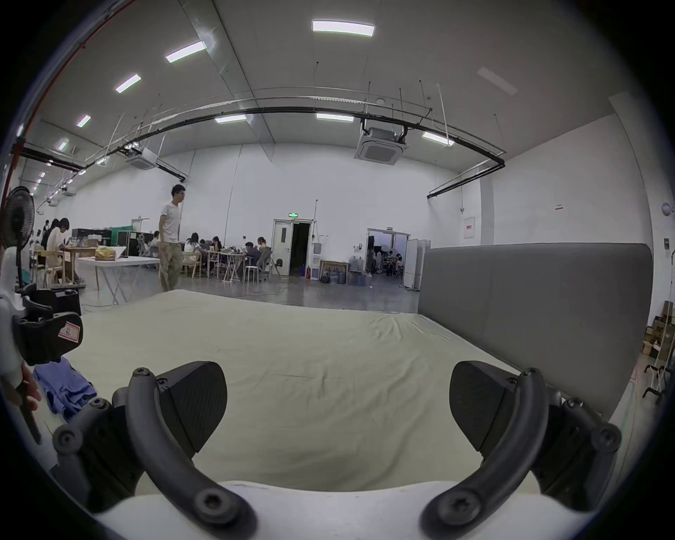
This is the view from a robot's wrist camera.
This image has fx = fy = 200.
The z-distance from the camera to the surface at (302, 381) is 52 cm.
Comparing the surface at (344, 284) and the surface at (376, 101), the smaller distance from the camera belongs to the surface at (376, 101).
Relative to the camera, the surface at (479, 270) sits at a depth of 85 cm.
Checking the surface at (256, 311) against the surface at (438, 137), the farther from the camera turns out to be the surface at (438, 137).
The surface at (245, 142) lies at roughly 657 cm from the camera.
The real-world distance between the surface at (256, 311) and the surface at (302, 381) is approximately 73 cm.
